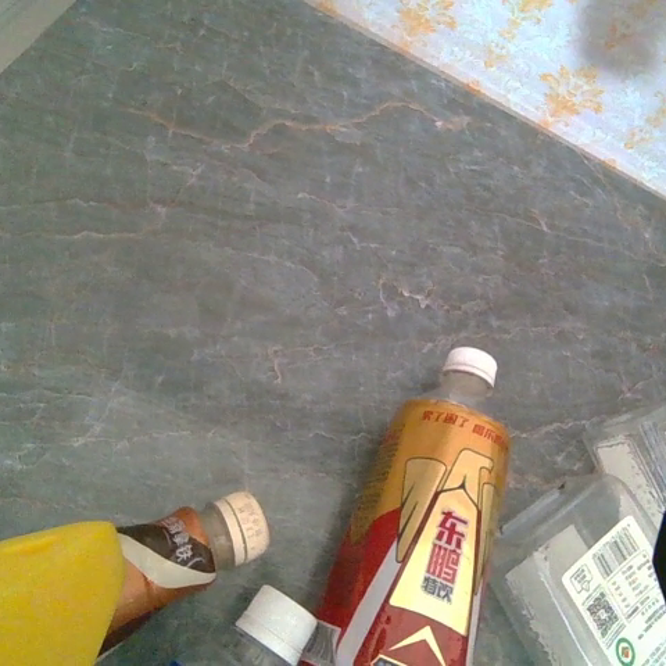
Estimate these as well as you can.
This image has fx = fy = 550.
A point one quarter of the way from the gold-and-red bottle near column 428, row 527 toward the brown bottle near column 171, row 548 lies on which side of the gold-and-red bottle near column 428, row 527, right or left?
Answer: Left.
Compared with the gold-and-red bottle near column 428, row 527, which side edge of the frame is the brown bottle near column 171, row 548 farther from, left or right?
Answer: Right.
